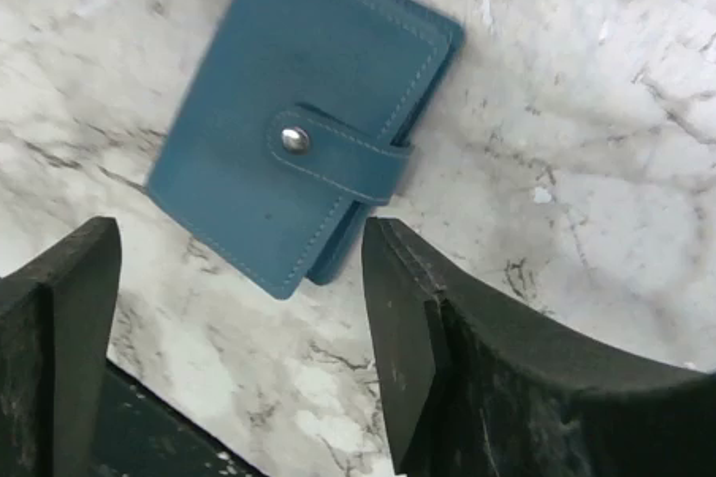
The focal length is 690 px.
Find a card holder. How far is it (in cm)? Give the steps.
Location: (327, 59)
Endpoints: (196, 76), (400, 175)
Apparent span = √((400 - 196)² + (175 - 76)²) = 227 px
Actual span ≈ 8.0 cm
Distance = focal length × actual span / apparent span = 690 × 8.0 / 227 = 24.3 cm
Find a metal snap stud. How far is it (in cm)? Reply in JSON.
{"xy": [295, 135], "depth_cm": 22.6}
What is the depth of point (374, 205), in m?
0.227
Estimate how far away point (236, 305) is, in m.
0.269
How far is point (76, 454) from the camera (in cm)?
11.4
